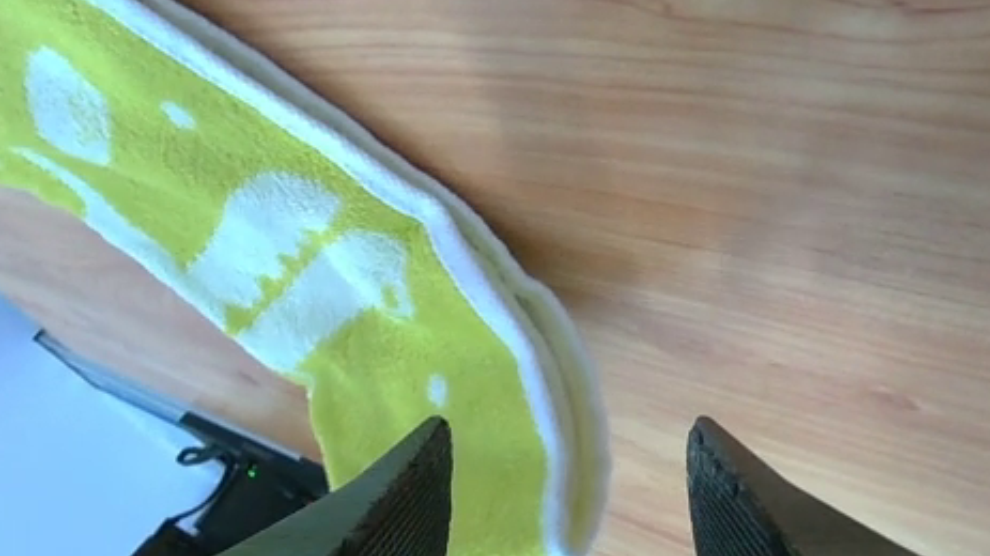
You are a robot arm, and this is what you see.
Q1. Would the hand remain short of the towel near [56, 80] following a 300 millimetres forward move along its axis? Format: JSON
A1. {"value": false}

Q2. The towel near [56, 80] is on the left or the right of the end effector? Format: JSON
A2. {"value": "left"}

